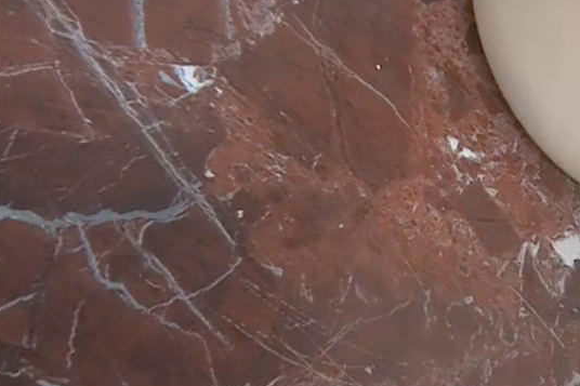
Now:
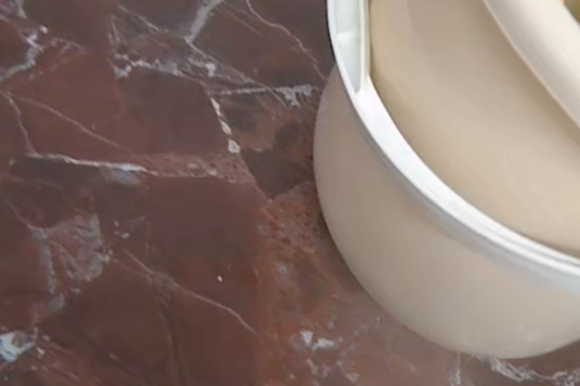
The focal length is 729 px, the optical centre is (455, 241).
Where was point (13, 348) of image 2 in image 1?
[194, 81]
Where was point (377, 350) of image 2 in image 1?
[513, 172]
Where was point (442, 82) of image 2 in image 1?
out of view
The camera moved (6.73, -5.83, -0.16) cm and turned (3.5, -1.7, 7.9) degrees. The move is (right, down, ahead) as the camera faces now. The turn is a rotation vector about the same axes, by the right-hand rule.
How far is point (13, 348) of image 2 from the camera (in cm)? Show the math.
Same point in image 1: (194, 81)
Lens distortion: small, but non-square pixels can throw off triangulation
Depth ≈ 25.3 cm
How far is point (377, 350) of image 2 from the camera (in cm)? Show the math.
Same point in image 1: (513, 172)
Lens distortion: small, but non-square pixels can throw off triangulation
Depth ≈ 32.5 cm
